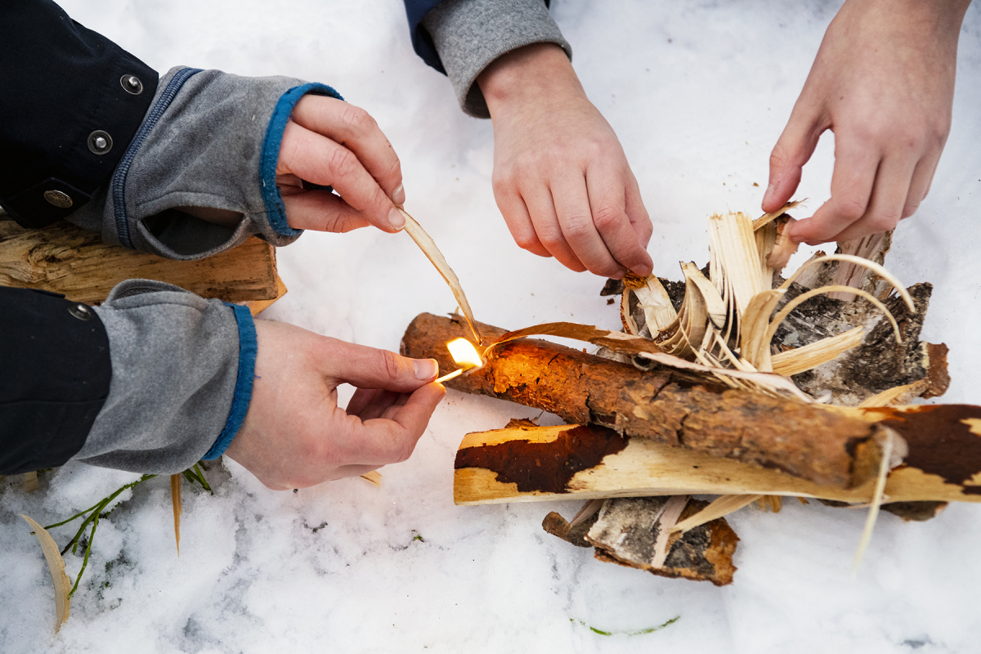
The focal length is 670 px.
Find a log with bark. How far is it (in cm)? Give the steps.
Pixel: (660, 404)
Opposite edges: (405, 341), (876, 459)
Size in the image = √((876 − 405)² + (459 − 341)²) = 486 px
True size ≈ 31.1 cm
Distance = focal length × true size ÷ size in the image = 670 × 31.1 ÷ 486 = 42.9 cm
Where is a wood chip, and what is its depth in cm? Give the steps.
Pixel: (55, 573)
Opposite edges: (26, 516), (67, 619)
Size in the image = √((67 − 26)² + (619 − 516)²) = 111 px
True size ≈ 8.8 cm
Distance = focal length × true size ÷ size in the image = 670 × 8.8 ÷ 111 = 53.1 cm
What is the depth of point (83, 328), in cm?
41.7
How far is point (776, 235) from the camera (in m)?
0.519
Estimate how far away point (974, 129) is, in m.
0.652
